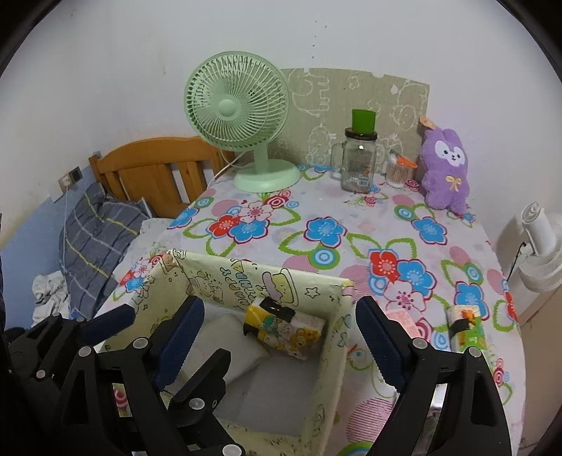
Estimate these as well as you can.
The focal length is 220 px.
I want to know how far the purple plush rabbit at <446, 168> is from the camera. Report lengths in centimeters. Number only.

35.9

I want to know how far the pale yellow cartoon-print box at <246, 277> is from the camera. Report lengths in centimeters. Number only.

20.2

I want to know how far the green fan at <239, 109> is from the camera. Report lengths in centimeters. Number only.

32.8

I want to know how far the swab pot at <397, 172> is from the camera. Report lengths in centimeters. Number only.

45.0

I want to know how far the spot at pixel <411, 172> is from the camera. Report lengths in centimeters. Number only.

49.6

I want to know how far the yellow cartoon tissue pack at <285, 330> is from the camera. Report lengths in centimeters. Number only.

18.4

